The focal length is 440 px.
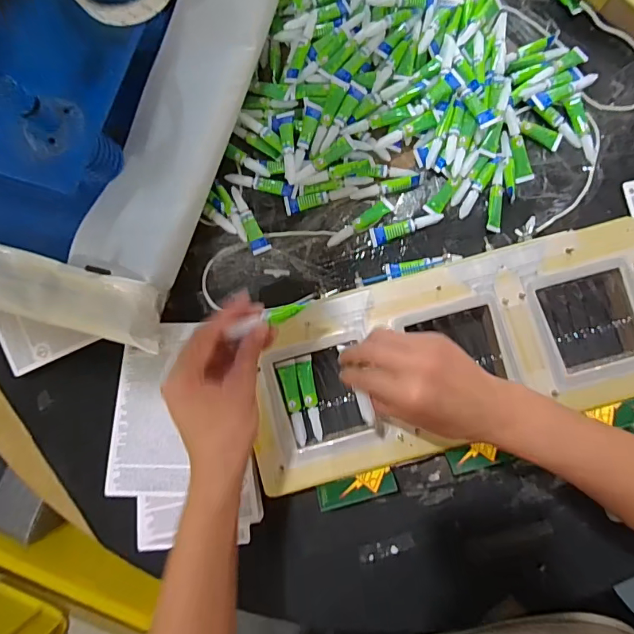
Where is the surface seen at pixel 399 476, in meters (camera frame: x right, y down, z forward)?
(0.086, 0.162, 0.472)

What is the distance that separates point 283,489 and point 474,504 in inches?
7.66

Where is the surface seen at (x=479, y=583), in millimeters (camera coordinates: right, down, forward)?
(161, 260, 458)

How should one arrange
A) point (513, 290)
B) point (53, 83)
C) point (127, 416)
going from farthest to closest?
point (127, 416)
point (513, 290)
point (53, 83)

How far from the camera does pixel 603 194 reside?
0.461 metres

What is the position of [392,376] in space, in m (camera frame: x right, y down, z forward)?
(0.058, 0.043, 0.337)

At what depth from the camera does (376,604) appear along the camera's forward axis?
471 millimetres

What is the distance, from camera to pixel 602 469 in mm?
325

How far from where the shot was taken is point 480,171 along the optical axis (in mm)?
465

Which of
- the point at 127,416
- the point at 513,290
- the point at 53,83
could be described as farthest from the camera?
the point at 127,416

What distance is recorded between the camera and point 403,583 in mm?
468

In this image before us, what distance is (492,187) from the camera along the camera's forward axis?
0.465m

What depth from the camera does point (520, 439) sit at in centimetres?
34.6

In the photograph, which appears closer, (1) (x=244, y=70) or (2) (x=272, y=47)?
(1) (x=244, y=70)

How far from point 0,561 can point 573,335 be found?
85.6 centimetres

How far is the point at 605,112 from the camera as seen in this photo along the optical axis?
1.522 feet

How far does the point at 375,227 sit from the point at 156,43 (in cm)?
28.0

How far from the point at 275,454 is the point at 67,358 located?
251 mm

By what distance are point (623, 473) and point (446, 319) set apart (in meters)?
0.188

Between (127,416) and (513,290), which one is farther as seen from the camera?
(127,416)

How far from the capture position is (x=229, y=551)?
34.1 cm

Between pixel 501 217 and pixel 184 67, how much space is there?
0.361m
